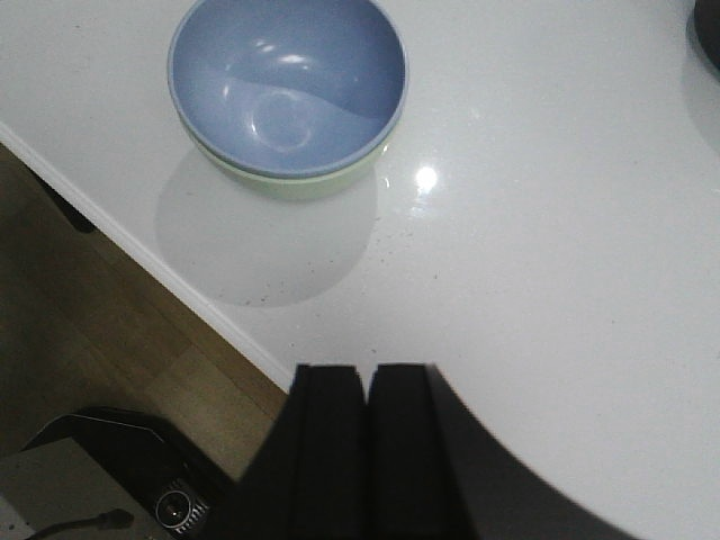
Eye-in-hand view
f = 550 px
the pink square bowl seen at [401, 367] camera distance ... No pink square bowl in this image
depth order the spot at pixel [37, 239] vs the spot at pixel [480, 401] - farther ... The spot at pixel [37, 239]
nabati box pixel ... Not in frame
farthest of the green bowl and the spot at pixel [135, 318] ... The spot at pixel [135, 318]
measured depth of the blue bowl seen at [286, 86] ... 0.374 m
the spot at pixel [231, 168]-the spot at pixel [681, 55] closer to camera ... The spot at pixel [231, 168]
